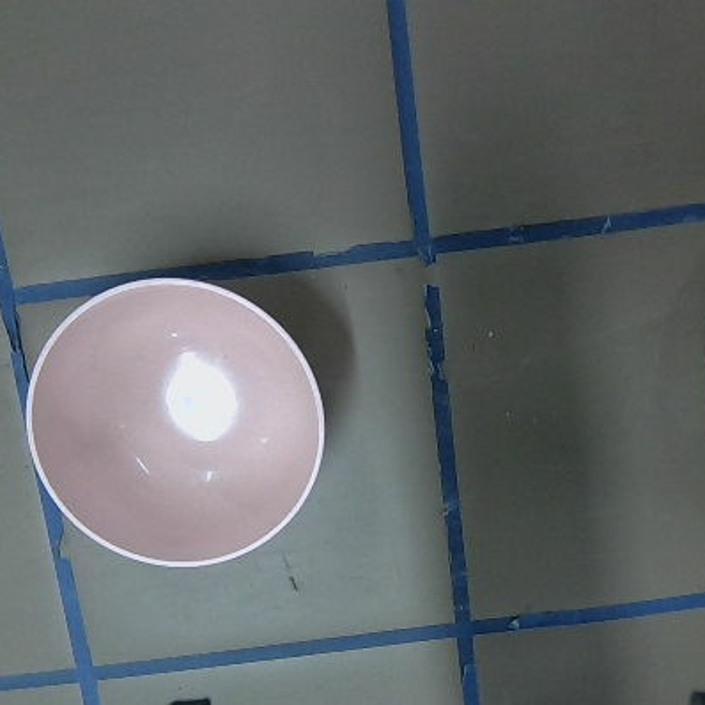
For the pink bowl, the width is 15 centimetres.
The pink bowl lies at roughly 47 centimetres from the camera.
